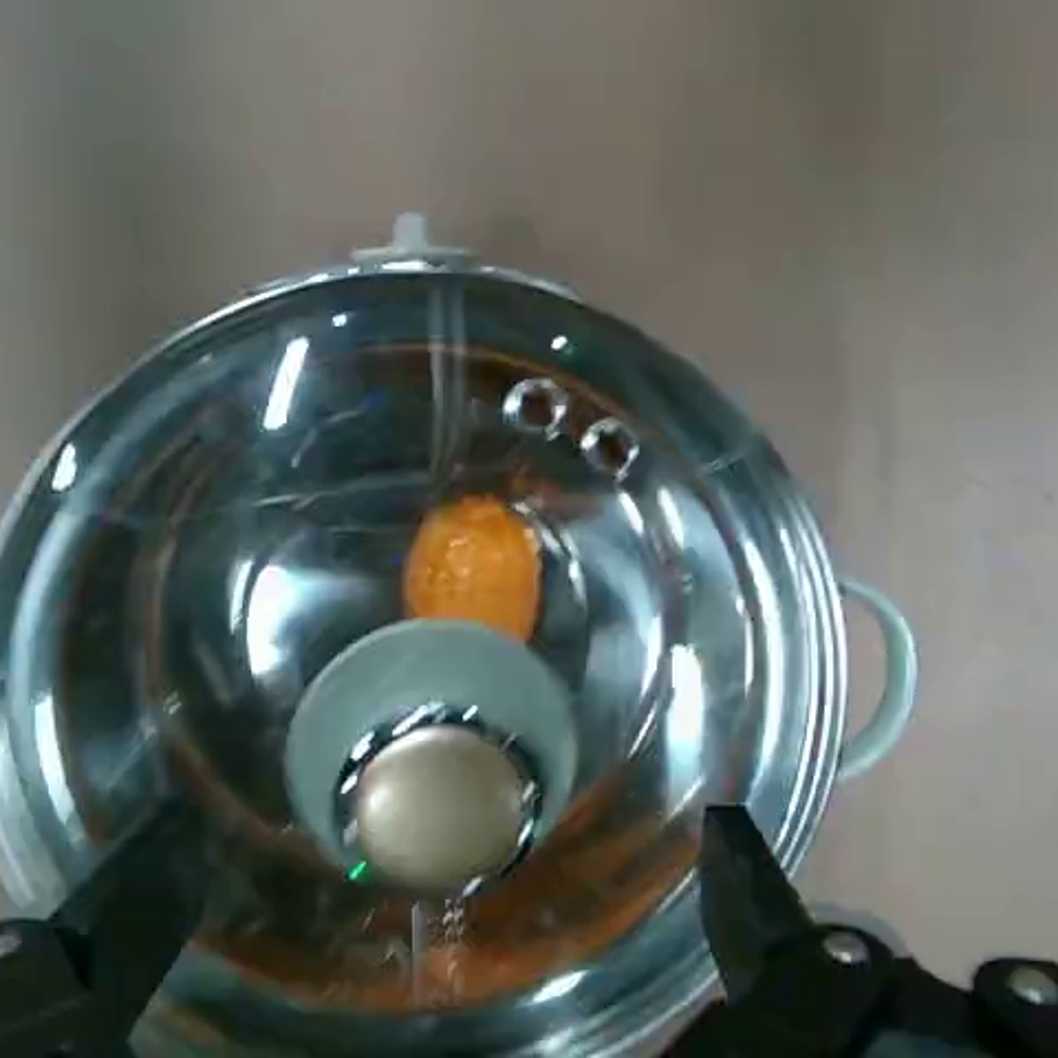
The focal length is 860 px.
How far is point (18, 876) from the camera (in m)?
0.23
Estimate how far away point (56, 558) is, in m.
0.22
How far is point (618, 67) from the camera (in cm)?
34.3
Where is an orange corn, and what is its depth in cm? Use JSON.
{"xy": [470, 565], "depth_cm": 28.2}
